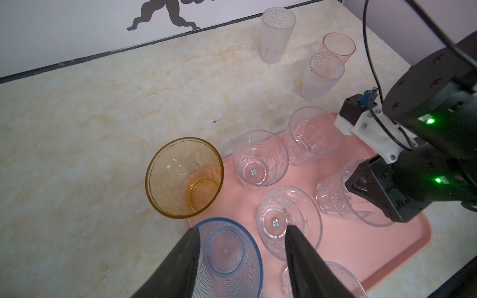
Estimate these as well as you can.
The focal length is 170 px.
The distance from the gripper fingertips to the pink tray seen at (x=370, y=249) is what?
30.8 centimeters

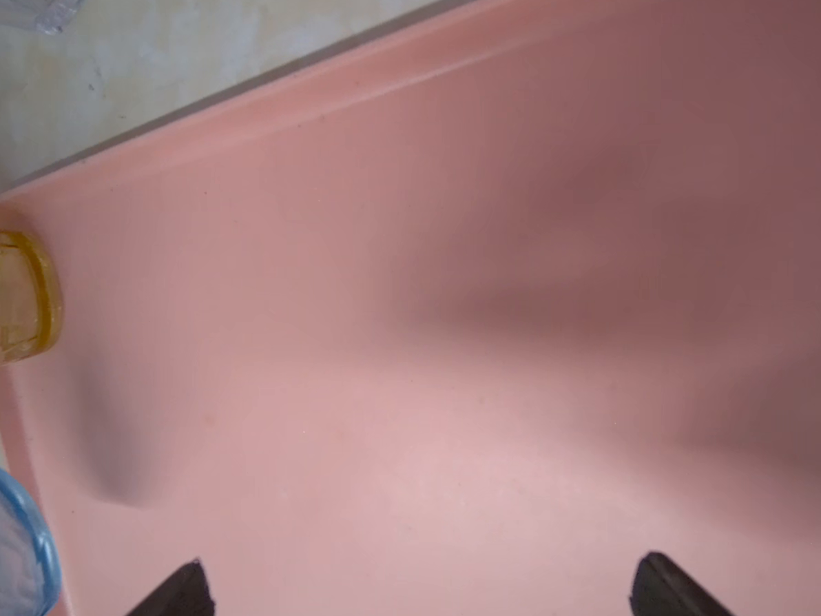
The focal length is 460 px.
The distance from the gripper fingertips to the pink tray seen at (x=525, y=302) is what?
7.3 centimeters

